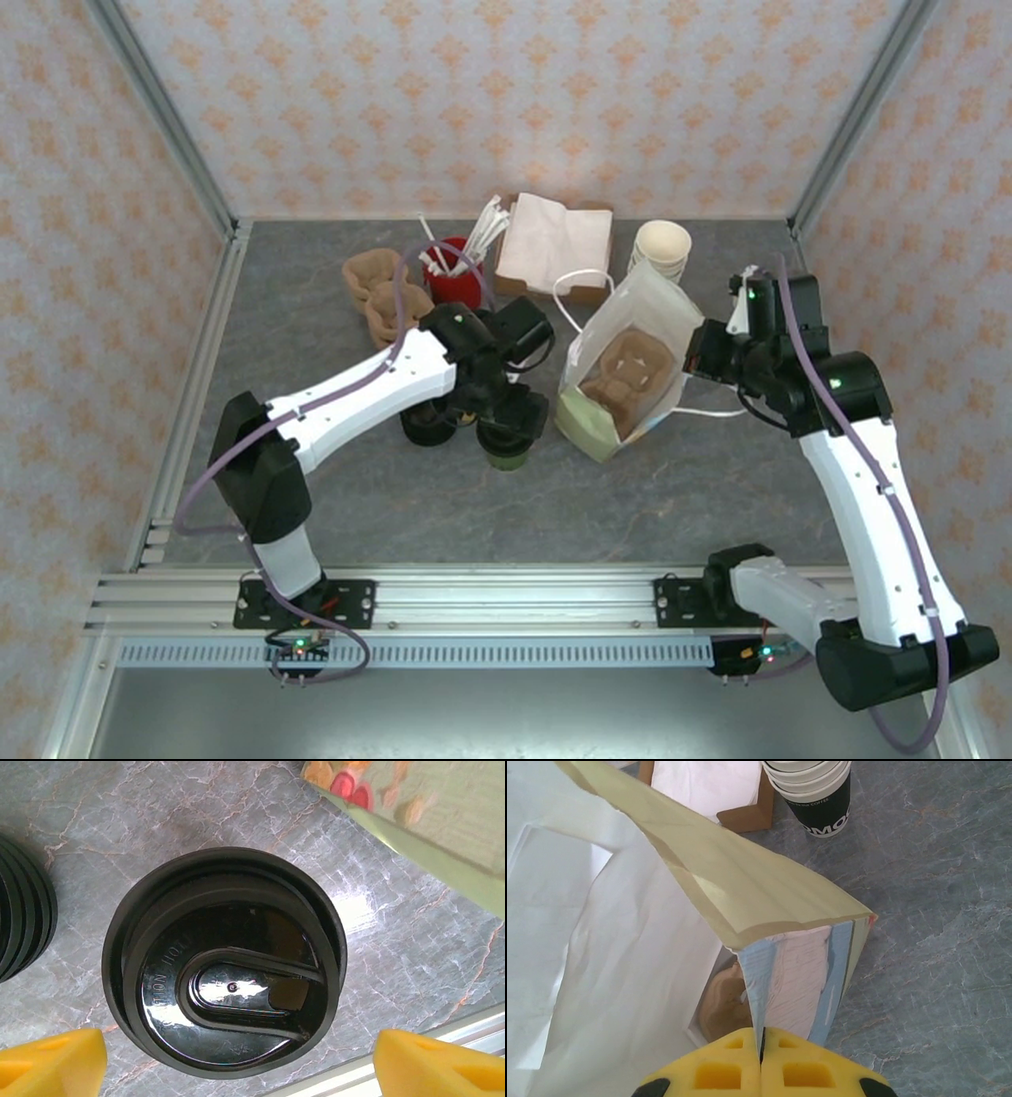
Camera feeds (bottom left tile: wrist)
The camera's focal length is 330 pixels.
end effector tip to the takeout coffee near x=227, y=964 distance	2.5 cm
